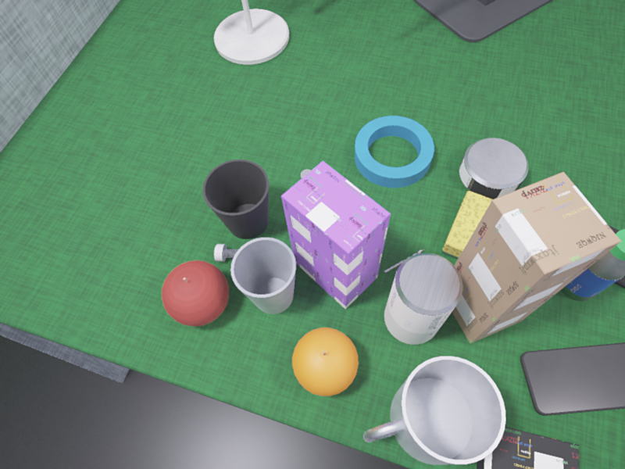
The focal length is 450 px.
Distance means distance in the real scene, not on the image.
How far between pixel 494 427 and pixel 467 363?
0.061 m

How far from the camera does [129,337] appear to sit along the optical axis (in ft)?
1.822

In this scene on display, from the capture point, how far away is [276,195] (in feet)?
2.101

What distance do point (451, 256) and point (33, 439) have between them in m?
1.219

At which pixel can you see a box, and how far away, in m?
(335, 232), 0.424 m

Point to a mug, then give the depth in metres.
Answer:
[445, 413], 0.494 metres

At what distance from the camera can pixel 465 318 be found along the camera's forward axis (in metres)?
0.518

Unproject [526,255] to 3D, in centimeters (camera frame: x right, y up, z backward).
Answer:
(16.9, -1.6, -35.5)

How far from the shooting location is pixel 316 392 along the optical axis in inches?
18.79

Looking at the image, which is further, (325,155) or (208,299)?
(325,155)

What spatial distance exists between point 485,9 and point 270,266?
60.6 cm

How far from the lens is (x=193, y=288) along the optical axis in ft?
1.655

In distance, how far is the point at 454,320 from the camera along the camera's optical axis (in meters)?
0.545

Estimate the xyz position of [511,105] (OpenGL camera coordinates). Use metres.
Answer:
(0.308, 0.199, -0.696)

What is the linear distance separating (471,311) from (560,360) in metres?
0.123

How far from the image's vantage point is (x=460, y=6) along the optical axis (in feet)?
2.601

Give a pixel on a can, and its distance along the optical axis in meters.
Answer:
[493, 167], 0.603 meters

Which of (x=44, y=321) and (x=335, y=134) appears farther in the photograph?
(x=335, y=134)

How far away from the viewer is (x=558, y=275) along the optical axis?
1.211 feet

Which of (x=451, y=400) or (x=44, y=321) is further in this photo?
(x=44, y=321)
